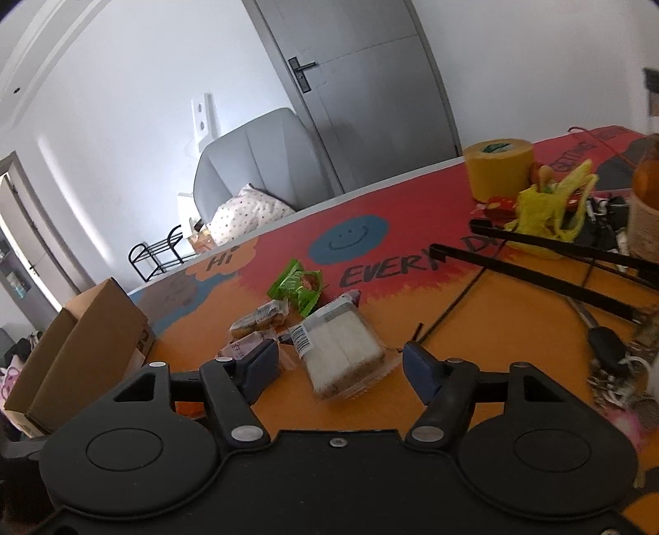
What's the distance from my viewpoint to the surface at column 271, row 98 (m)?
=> 1.574 m
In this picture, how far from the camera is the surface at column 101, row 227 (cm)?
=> 208.3 cm
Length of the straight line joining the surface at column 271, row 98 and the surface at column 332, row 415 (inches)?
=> 71.9 in
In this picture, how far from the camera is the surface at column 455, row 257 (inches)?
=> 9.3 in
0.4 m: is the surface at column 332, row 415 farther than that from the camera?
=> no
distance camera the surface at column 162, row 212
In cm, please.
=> 200.7 cm
